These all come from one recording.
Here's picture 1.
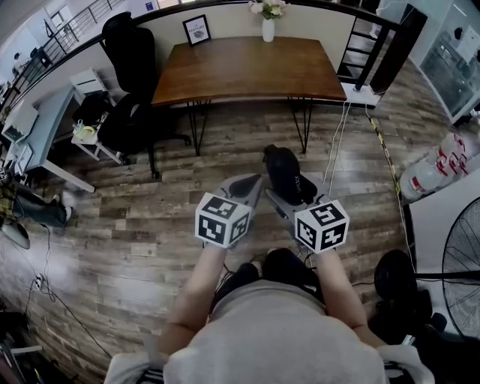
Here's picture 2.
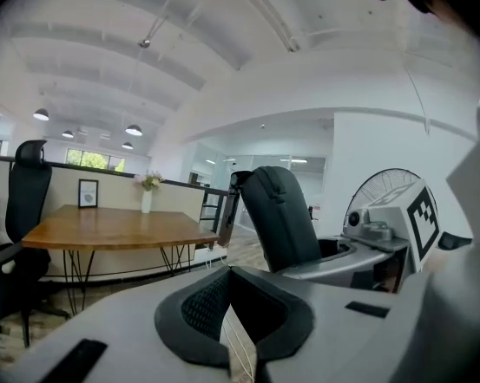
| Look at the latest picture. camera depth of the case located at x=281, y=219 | 10cm. |
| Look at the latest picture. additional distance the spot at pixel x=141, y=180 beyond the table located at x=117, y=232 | 31cm. |
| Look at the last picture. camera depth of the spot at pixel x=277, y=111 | 164cm. |
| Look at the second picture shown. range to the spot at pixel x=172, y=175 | 362cm. |
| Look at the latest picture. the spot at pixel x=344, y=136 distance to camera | 116cm. |
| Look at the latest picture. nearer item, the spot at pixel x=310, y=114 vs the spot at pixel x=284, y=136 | The spot at pixel x=310, y=114. |
